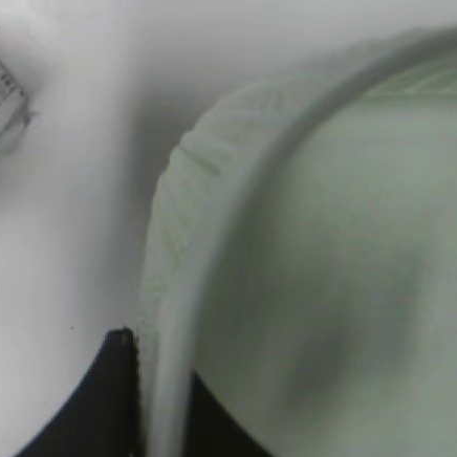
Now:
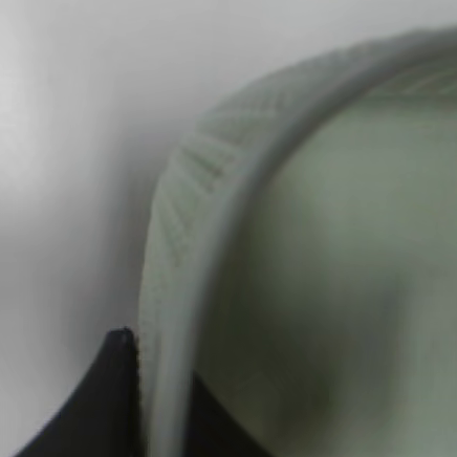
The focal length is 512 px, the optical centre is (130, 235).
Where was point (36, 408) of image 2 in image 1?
[110, 310]
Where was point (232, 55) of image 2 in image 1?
out of view
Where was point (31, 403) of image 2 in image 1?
[107, 305]
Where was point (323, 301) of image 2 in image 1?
[431, 244]
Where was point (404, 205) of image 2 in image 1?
out of view
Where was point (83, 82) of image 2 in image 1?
out of view
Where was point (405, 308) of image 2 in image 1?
out of view
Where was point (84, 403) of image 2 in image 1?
on the gripper
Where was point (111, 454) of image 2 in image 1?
on the gripper
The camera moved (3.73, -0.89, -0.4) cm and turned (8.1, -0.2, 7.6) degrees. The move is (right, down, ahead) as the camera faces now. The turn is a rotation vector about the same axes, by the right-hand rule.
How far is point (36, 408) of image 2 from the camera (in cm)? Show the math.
Match in image 1: (110, 310)
Lens distortion: small
Corrected for the turn = (110, 310) rotated by (-8.1, 0.2, -7.6) degrees = (126, 388)
Disparity in x = 126 - 36 = 90 px
Pixels from centre = 126 - 130 = -4 px
Depth = (focal length * move right - pixels from centre * move ahead) / disparity = (512 * 3.73 - (-4) * (-0.4)) / 90 = (1909.76 - 1.6) / 90 = 1908.16 / 90 = 21.2 cm
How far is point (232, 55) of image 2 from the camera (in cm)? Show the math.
Match in image 1: out of view, so can't triangulate
Depth: about 18.8 cm
